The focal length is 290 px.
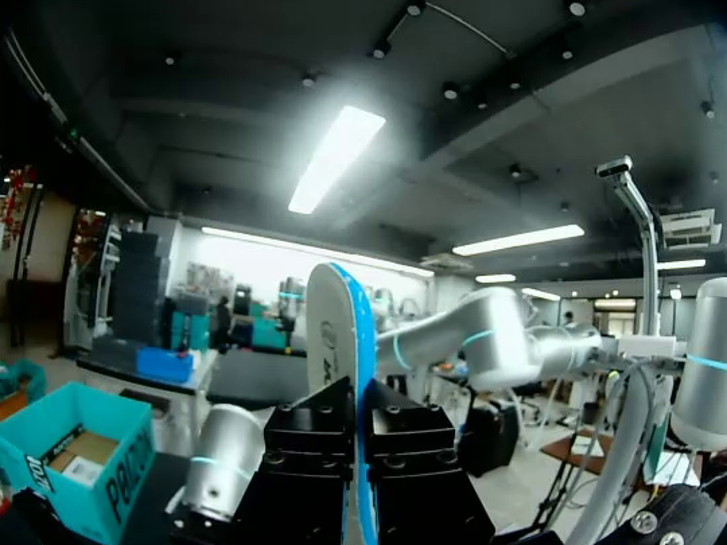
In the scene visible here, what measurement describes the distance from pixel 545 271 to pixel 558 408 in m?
3.570

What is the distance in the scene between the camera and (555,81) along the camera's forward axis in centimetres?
125.5

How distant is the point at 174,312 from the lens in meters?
1.627

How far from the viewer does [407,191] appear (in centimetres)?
418.9

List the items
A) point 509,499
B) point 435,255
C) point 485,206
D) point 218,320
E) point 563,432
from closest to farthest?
point 509,499
point 563,432
point 485,206
point 218,320
point 435,255

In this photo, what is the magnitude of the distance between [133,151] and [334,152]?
3312mm

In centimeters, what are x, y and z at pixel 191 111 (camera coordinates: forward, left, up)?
(212.7, 169.5, 163.2)

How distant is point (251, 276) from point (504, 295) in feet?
18.517

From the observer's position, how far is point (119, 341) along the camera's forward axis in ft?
3.744

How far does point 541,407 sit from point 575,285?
161.11 inches

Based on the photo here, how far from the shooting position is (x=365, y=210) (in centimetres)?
461.0

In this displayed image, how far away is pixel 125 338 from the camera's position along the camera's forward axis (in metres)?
1.323

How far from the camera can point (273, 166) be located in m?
3.950

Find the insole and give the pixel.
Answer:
(349, 353)

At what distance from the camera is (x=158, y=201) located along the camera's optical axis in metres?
4.280

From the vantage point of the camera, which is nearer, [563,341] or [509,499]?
[563,341]

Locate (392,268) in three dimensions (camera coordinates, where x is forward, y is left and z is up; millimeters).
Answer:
(6342, -645, 90)

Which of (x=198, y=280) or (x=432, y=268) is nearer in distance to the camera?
(x=198, y=280)
